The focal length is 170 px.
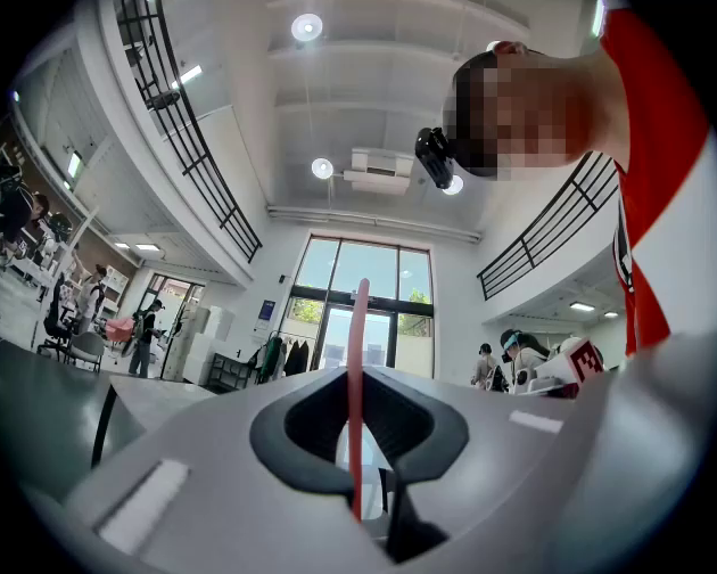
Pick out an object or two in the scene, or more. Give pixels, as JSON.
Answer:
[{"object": "straw", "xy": [359, 337]}]

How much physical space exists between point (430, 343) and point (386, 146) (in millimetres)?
5174

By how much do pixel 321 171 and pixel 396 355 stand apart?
15.825ft

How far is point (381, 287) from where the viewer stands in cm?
454.4

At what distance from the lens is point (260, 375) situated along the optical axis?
291.3 cm

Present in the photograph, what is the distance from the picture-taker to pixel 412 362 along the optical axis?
146.33 inches

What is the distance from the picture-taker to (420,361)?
12.247 ft

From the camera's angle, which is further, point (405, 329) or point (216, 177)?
point (405, 329)

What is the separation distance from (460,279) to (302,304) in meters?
4.36

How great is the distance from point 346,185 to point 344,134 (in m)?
1.45

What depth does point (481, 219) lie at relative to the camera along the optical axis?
4.46 m

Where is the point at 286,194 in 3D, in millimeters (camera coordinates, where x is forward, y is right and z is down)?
(5158, -2455, -3163)

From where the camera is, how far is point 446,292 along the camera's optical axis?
4269 millimetres

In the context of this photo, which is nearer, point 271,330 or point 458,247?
point 271,330

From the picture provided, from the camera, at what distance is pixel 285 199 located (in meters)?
5.21

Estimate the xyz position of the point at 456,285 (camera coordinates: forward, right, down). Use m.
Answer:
(4.370, 2.716, -0.043)

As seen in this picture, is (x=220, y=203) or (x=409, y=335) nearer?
(x=220, y=203)

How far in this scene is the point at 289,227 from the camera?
194.54 inches
